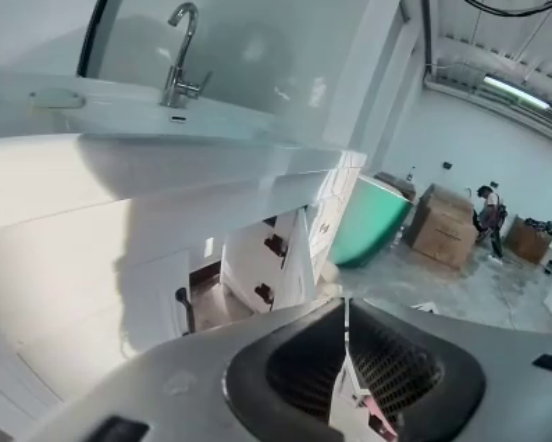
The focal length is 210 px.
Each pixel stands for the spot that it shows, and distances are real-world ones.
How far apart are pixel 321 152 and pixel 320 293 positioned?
0.89 metres

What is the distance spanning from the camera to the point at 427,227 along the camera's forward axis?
160.0 centimetres

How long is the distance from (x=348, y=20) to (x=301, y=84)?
2.240ft

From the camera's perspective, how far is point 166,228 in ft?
0.78

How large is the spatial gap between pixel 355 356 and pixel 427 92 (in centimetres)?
489.4

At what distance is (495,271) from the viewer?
5.084ft

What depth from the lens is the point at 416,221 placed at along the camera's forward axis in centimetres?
181.2

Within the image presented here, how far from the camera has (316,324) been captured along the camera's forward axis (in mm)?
85

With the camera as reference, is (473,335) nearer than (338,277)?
Yes

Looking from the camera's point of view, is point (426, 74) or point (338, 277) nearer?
point (338, 277)

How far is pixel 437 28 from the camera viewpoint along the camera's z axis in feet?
5.13

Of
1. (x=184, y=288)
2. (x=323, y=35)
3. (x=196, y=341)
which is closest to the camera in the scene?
(x=196, y=341)

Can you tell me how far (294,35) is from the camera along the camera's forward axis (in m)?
0.86

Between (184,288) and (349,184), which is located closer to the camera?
(184,288)

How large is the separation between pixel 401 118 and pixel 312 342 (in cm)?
370.4

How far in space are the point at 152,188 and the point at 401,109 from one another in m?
3.68

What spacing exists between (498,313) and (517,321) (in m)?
0.24

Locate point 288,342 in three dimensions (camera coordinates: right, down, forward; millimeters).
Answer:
(3, 44, 73)

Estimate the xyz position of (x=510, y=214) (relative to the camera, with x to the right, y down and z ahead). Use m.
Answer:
(4.509, 0.024, 2.470)

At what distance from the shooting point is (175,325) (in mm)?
318

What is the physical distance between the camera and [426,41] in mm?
1956

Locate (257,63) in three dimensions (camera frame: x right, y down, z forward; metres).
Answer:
(-0.123, -0.709, 0.831)

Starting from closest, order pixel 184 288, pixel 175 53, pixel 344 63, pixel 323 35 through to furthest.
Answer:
pixel 184 288
pixel 175 53
pixel 323 35
pixel 344 63
